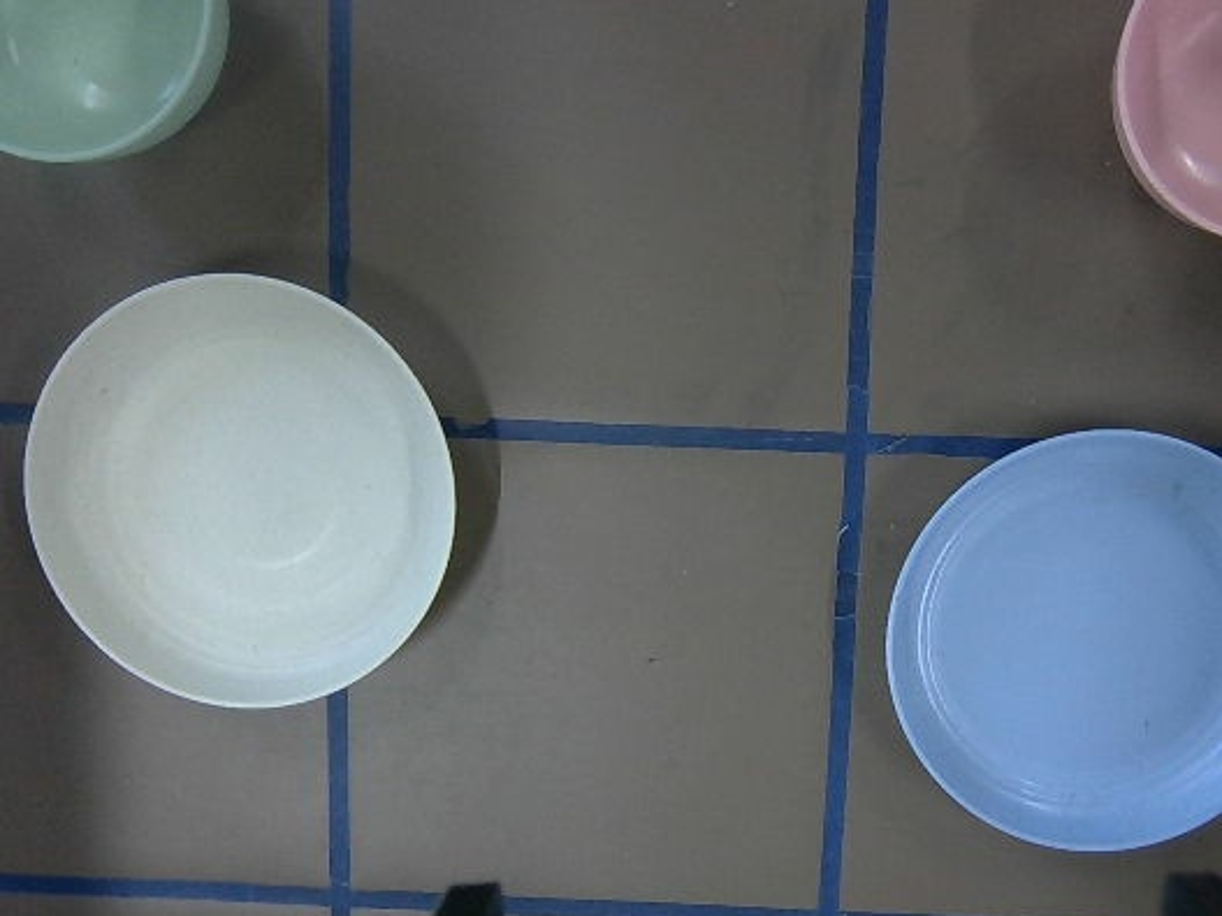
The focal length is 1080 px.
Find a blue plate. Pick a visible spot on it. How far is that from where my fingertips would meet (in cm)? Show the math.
Where the fingertips would meet: at (826, 903), depth ~ 16.0 cm
Blue plate: at (1104, 624), depth ~ 52.1 cm
Forward = object depth - fingertip depth = 52.1 - 16.0 = 36.1 cm
Right of the fingertips ~ 16.1 cm
Down from the fingertips ~ -0.4 cm
Distance = sqrt(forward**2 + right**2 + down**2) = sqrt(36.1**2 + 16.1**2 + (-0.4)**2) = 39.5 cm
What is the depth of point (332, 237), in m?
0.505
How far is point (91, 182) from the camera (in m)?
0.503
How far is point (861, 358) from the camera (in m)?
0.510
